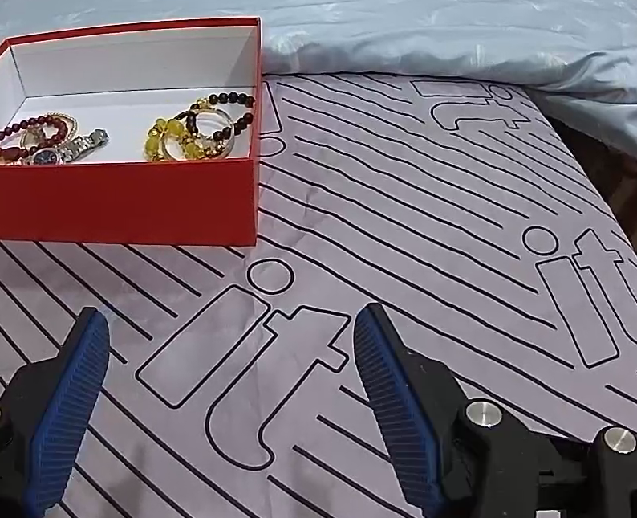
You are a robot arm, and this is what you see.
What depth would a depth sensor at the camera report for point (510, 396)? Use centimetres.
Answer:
24.0 cm
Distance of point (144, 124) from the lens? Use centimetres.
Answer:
36.7 cm
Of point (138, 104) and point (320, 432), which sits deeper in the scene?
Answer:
point (138, 104)
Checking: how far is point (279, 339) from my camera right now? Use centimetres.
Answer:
25.7 cm
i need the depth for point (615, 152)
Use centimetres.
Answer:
49.4 cm
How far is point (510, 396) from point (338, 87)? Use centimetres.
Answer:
29.1 cm
